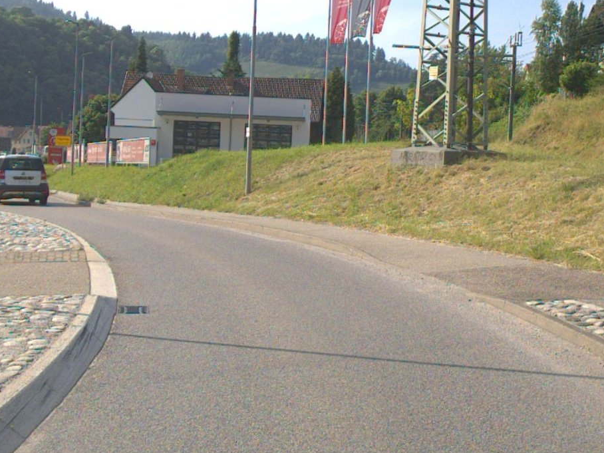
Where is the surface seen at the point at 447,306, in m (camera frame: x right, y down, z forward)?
(1.48, 0.77, 10.98)

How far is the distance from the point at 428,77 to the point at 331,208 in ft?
13.5

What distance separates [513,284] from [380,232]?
7322mm

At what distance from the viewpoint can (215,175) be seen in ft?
110

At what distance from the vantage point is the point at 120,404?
21.8ft

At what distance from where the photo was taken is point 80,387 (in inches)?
272

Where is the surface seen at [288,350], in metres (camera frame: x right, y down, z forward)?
(-0.10, 0.91, 8.33)

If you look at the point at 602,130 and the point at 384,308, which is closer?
the point at 384,308

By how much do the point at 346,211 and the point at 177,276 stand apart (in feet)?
35.2

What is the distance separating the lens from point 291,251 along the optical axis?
56.9 ft

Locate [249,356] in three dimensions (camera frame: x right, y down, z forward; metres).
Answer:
(-0.39, 0.92, 8.07)

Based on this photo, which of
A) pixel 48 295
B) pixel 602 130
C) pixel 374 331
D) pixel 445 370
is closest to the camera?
pixel 445 370

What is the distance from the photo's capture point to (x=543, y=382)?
7.22 m

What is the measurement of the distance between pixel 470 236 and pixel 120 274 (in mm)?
6814

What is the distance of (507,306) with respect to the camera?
10921mm

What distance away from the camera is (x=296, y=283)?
1290cm

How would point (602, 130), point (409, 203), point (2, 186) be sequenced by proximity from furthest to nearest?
point (602, 130) → point (2, 186) → point (409, 203)

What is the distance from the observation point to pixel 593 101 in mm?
78457

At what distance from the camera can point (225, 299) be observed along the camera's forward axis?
11259 millimetres

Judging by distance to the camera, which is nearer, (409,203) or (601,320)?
(601,320)

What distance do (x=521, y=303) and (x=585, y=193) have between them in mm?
7962

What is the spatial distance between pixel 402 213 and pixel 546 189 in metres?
3.49

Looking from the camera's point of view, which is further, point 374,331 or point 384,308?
point 384,308
